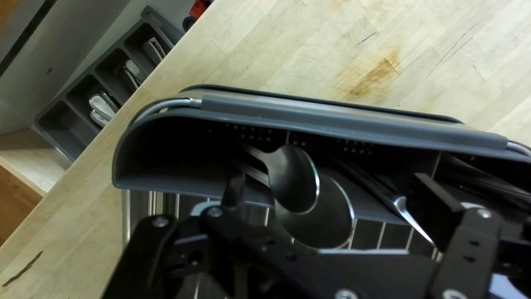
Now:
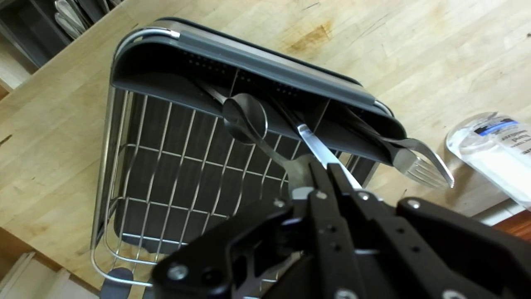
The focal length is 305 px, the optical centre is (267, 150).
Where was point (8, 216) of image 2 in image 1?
out of view
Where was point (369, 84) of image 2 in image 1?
[467, 119]
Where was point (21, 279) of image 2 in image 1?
out of view
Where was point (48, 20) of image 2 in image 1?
[85, 119]
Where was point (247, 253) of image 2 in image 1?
on the gripper
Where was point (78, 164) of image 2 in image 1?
hidden
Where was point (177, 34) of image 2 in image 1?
[199, 101]
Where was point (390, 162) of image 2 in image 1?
out of view
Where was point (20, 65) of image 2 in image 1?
[62, 169]
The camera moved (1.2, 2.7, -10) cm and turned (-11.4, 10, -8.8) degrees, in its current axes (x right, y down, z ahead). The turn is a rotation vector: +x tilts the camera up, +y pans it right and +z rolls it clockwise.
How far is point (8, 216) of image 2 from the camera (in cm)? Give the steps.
In image 1: out of view, so can't triangulate
Depth ≈ 50.6 cm
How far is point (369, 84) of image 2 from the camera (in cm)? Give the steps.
In image 1: (467, 119)
Lens distortion: small
Corrected for the turn = (467, 119) rotated by (11.4, -10, 8.8) degrees = (409, 87)
Parallax in x = 409 − 369 = 40 px
Pixels from centre = 409 − 267 = 142 px
Depth = (focal length × move right − pixels from centre × move ahead) / parallax = (305 × 1.2 − 142 × (-10)) / 40 = (366 − (-1420)) / 40 = 1786 / 40 = 44.6 cm
